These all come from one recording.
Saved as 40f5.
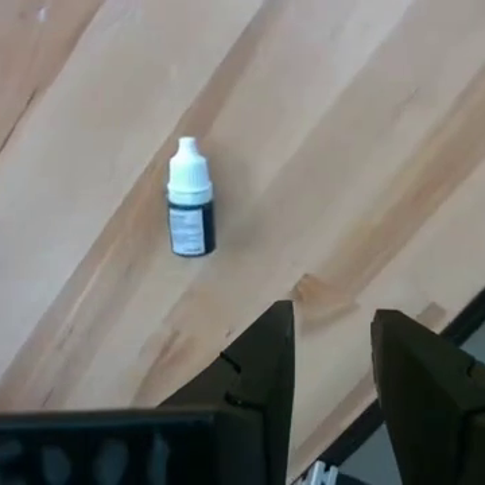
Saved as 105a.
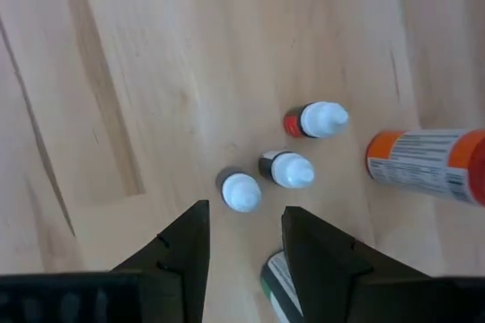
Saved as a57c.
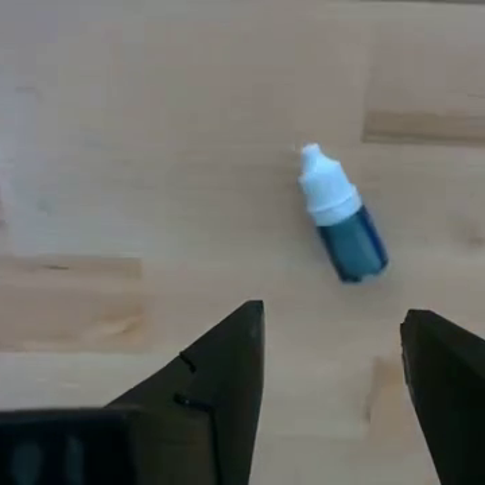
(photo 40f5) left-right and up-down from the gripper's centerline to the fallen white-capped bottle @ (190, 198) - Left by 5 cm and up by 1 cm
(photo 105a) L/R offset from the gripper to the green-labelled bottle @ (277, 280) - Right by 2 cm
